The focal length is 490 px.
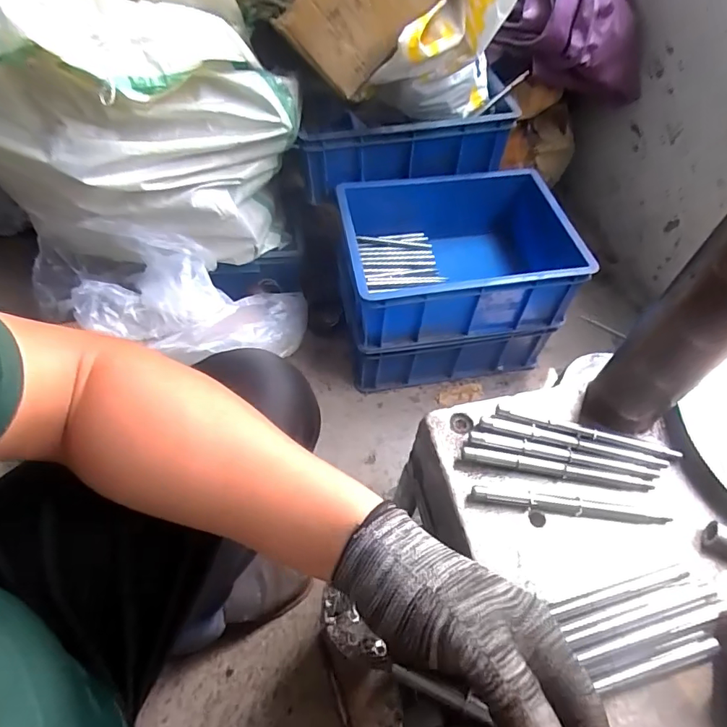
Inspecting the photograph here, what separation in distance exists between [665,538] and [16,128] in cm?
98.6

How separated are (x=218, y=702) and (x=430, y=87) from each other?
3.294 ft

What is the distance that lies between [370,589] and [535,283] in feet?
2.08

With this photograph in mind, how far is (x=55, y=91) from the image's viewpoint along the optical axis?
72.9 cm

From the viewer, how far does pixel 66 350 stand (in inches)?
13.36

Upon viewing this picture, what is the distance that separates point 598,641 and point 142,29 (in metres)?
0.88

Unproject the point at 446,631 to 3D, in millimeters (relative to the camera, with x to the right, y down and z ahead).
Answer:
(40, 130, 235)

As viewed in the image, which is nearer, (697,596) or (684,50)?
(697,596)

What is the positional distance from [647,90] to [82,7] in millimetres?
1059

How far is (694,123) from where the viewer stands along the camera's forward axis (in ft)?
3.40

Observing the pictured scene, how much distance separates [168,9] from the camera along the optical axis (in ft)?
2.28

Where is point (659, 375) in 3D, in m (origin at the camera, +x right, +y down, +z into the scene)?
(0.238, 0.010, 0.391)

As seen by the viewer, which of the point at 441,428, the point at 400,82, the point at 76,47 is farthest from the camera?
the point at 400,82

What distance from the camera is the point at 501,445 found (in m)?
0.43

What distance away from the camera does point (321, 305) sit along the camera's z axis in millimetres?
1065

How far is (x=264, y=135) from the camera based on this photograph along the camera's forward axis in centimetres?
79.4

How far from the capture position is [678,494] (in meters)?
0.42

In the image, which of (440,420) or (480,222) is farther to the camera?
(480,222)

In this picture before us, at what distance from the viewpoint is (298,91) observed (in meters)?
0.82

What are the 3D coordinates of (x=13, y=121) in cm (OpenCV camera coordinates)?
(-53.6, -37.1, 74.4)

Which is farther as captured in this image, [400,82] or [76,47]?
[400,82]

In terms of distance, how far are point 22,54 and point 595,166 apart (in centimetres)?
114.6

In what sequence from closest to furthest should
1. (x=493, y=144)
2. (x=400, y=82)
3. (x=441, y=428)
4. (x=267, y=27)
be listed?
1. (x=441, y=428)
2. (x=267, y=27)
3. (x=400, y=82)
4. (x=493, y=144)
